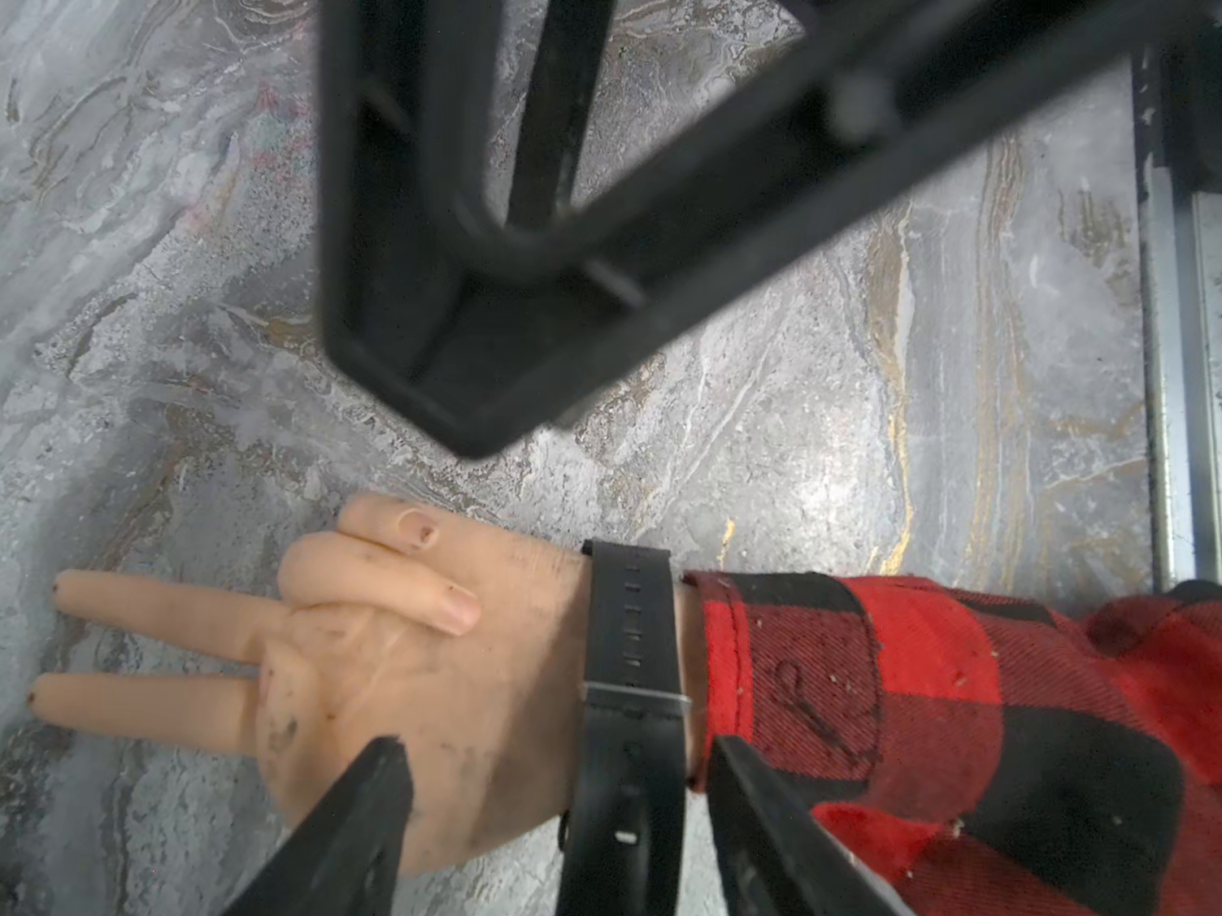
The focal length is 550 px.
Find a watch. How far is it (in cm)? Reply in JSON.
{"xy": [624, 821], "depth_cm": 9.8}
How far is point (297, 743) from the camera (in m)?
0.127
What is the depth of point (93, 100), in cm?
23.7
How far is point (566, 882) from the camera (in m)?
0.097
